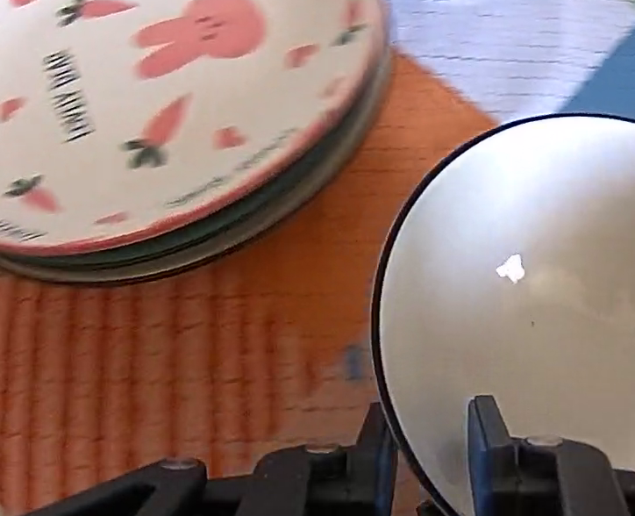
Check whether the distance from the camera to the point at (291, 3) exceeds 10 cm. Yes
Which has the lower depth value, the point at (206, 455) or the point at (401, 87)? The point at (206, 455)
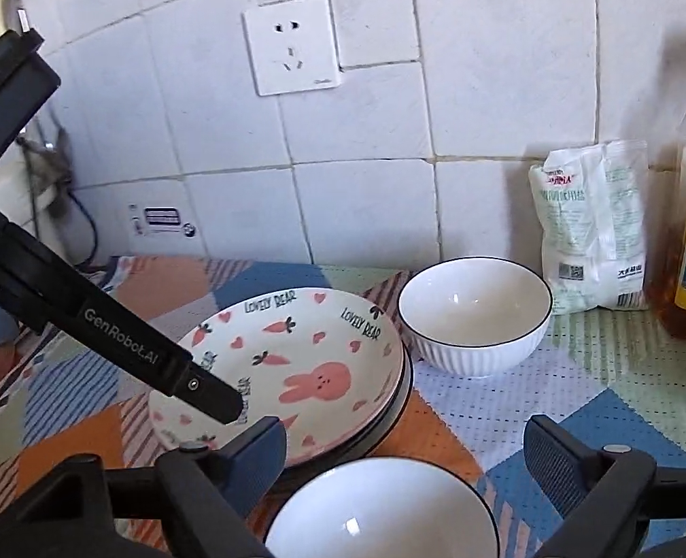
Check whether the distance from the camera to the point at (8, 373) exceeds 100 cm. No
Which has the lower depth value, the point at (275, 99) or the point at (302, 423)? The point at (302, 423)
